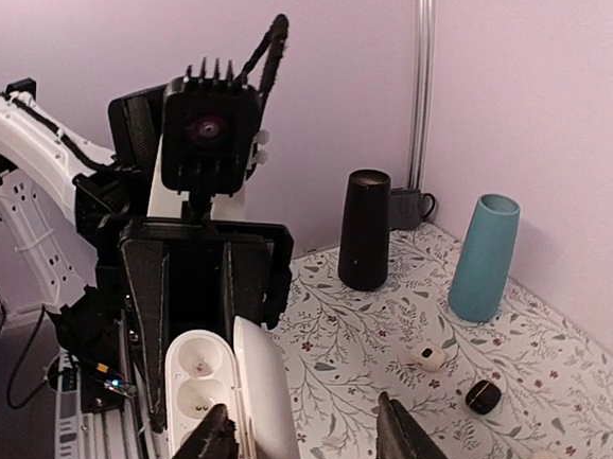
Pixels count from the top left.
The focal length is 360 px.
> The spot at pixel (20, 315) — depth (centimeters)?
That's 57.7 centimeters.
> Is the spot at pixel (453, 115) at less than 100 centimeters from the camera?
yes
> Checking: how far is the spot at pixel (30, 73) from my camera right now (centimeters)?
Depth: 44.0 centimeters.
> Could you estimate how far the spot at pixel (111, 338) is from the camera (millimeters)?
That's 498 millimeters.
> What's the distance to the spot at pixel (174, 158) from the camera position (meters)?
Roughly 0.133 meters from the viewpoint.
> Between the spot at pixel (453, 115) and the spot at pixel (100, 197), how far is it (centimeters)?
I'd say 72.9 centimeters.
